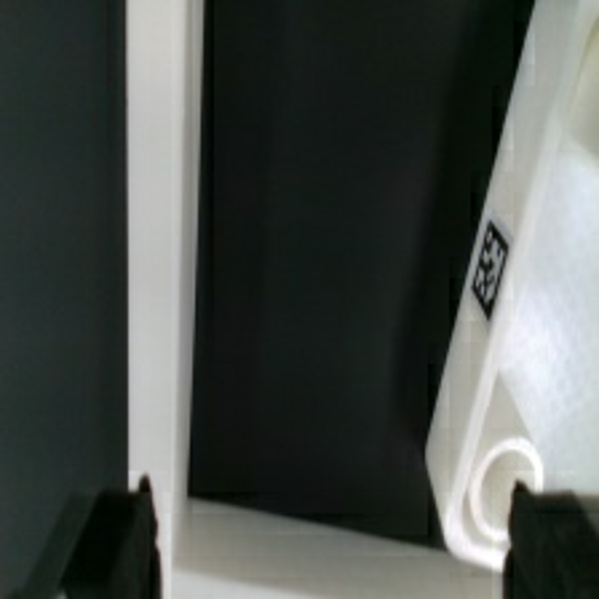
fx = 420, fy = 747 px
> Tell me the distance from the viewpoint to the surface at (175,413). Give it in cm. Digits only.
18.5
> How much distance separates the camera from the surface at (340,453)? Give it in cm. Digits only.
22.6
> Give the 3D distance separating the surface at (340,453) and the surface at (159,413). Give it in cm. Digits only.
9.5
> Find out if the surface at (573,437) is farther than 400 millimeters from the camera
No.
